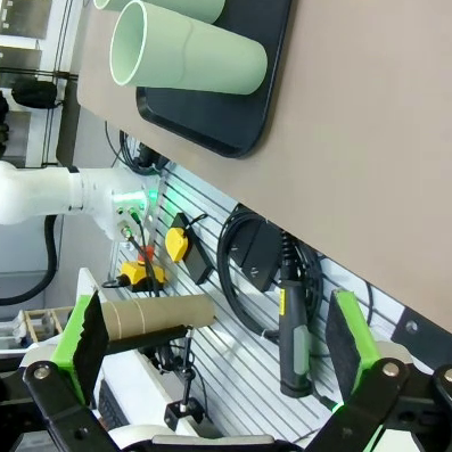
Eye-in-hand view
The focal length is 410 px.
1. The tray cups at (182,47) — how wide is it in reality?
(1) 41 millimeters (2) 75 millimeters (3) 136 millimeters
2
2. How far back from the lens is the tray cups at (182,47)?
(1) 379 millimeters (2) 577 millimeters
1
